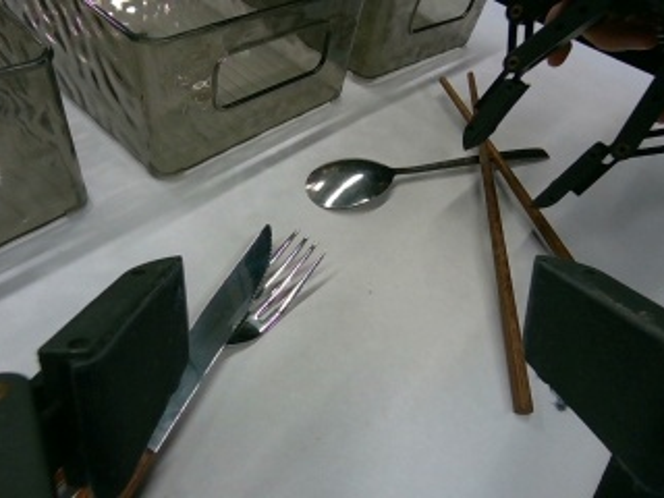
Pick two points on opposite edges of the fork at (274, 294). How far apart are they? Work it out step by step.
Real span ≈ 1.7 cm
Edges: (259, 284), (290, 305)
Span in pixels = √((290 − 259)² + (305 − 284)²) = 37 px
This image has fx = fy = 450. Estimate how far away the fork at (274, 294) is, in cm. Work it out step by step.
Depth = focal length × real span ÷ span in pixels = 450 × 1.7 ÷ 37 = 20.7 cm
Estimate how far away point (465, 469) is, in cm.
16.9
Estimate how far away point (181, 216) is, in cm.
22.2
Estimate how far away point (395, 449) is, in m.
0.169
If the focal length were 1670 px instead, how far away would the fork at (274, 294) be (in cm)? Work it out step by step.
Depth = focal length × real span ÷ span in pixels = 1670 × 1.7 ÷ 37 = 76.7 cm
